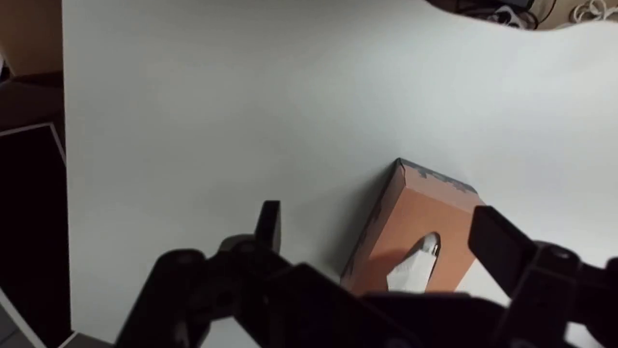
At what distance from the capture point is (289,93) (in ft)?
1.681

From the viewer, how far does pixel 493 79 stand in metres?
0.462

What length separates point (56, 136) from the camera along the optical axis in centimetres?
134.9

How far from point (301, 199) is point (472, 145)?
0.265m

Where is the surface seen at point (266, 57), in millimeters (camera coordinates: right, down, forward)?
(-62, -167, 501)

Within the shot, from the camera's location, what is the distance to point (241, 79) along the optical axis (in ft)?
1.697

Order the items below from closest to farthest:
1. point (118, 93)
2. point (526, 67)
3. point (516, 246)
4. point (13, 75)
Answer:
point (516, 246)
point (526, 67)
point (118, 93)
point (13, 75)

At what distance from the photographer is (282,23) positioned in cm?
48.3

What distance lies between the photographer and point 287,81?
50.8cm

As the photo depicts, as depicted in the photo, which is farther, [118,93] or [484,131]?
[118,93]

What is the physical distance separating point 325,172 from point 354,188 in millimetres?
51

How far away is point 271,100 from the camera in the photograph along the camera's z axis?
20.48 inches

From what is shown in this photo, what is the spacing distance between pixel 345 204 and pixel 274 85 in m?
0.210

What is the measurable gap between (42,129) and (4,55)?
54.5 cm

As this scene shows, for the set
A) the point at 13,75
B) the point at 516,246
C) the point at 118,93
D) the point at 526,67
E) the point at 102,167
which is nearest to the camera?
the point at 516,246

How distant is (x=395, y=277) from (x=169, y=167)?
0.411 metres

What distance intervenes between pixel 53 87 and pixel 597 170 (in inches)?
49.62

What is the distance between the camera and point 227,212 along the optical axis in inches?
23.61

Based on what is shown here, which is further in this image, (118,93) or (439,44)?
(118,93)

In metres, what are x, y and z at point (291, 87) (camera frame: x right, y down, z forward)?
(-0.027, -0.127, 0.509)

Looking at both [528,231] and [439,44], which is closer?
[439,44]

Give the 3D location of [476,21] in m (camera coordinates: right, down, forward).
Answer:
(0.208, -0.193, 0.444)

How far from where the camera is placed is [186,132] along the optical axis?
0.562 meters
